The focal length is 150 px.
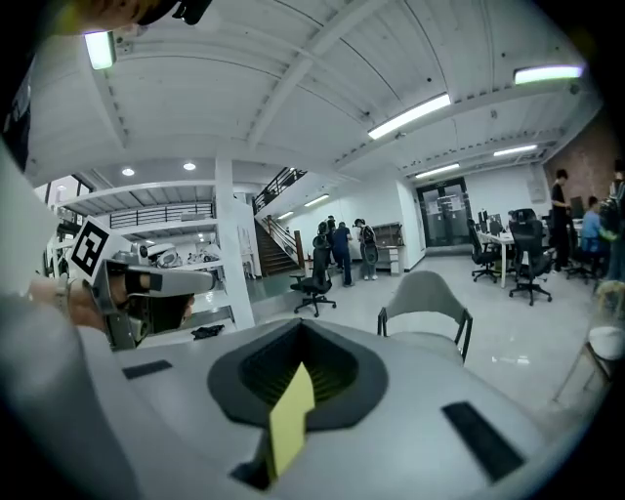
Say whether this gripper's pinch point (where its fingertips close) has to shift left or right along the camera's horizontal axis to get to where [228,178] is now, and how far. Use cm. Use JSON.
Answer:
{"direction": "left", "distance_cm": 104.2}

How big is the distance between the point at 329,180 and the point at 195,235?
11.853 feet

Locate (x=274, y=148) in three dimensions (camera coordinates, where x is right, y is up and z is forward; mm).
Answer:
(-509, 1763, 2228)

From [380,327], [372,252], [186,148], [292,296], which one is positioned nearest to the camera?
[380,327]

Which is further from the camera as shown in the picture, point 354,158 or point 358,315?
point 354,158

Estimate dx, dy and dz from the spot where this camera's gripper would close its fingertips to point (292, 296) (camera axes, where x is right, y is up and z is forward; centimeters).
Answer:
(-19.8, -74.0, 236.5)

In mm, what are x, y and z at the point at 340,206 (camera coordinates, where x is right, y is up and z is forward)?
(1148, 1407, 4516)

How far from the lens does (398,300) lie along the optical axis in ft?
2.667

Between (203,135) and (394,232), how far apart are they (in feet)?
14.004

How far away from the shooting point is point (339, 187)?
174.07 inches

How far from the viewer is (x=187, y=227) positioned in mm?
1212

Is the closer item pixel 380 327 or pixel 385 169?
pixel 380 327

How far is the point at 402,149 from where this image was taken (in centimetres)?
249.7

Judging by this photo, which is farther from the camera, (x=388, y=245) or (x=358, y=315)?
(x=388, y=245)

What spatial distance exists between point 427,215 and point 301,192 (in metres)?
4.611

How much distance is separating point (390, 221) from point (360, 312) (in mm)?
2588

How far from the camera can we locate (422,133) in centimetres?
186.0

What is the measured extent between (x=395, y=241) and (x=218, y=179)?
385.4cm

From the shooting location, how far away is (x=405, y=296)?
2.665 feet

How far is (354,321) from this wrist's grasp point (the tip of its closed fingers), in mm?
1959

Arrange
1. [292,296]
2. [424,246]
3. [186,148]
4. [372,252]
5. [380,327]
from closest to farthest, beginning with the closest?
[380,327] → [186,148] → [292,296] → [372,252] → [424,246]

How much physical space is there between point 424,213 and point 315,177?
417.7 cm

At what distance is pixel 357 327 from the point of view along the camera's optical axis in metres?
1.600

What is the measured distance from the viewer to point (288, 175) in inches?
186.98

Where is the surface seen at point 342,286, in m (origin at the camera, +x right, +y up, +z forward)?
(0.839, -0.801, 3.148)

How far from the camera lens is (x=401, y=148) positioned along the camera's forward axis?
2450mm

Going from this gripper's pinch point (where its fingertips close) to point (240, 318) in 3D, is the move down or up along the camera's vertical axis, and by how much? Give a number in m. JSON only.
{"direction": "down", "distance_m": 0.874}
